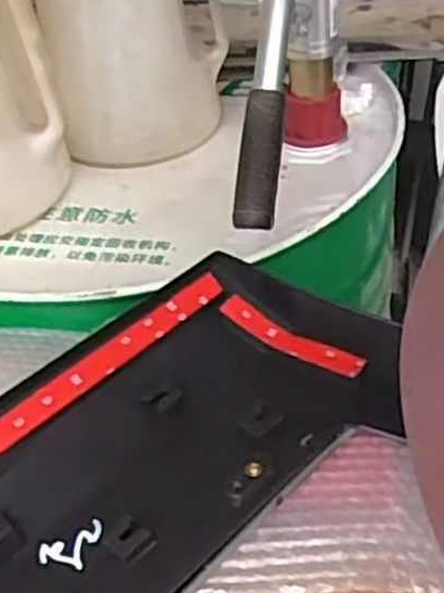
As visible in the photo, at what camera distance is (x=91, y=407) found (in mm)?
485

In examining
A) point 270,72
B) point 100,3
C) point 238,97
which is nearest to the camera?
point 270,72

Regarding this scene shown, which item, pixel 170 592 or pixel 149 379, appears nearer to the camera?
pixel 170 592

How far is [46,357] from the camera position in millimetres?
597

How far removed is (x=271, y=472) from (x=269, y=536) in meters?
0.037

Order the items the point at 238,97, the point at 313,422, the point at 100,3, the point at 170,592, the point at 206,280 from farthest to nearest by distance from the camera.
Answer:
the point at 238,97 > the point at 100,3 > the point at 206,280 > the point at 313,422 > the point at 170,592

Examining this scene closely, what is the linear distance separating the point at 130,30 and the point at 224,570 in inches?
18.72

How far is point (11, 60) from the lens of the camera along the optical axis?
2.210ft

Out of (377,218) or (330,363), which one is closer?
(330,363)

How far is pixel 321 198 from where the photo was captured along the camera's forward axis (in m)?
0.704

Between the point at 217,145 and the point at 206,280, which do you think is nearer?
the point at 206,280

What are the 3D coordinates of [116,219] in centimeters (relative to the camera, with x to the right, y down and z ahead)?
(-9.5, -7.0, 71.0)

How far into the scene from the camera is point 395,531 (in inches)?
17.15

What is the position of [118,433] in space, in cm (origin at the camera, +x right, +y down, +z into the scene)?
(-6.2, 8.1, 48.1)

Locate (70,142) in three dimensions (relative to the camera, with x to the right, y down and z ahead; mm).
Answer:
(-149, -152, 771)

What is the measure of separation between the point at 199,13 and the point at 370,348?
23.00 inches

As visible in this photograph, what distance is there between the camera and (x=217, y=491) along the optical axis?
1.516 feet

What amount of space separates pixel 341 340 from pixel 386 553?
14.7 cm

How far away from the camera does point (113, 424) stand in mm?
483

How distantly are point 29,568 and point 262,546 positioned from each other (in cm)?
12.6

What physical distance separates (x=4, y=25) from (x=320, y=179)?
0.310 m

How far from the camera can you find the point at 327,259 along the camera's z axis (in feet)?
2.604

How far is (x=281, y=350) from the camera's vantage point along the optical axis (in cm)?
53.7
